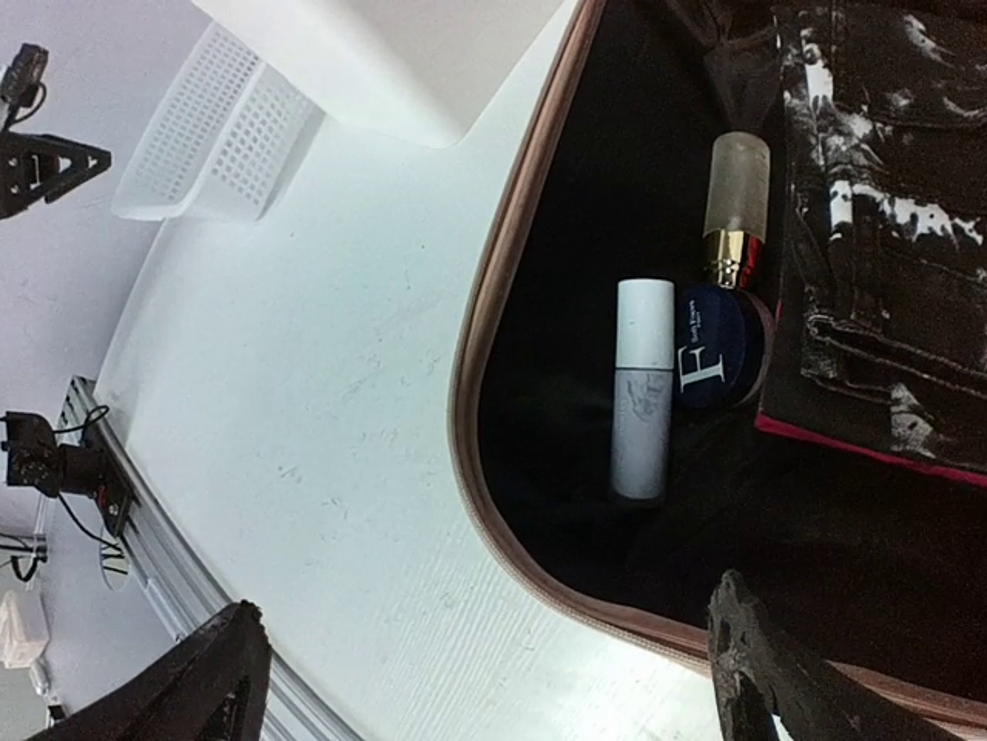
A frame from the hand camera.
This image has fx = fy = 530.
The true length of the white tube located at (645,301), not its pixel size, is 11 centimeters.
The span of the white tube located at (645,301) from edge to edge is 3 centimeters.
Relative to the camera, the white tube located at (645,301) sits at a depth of 26 centimeters.
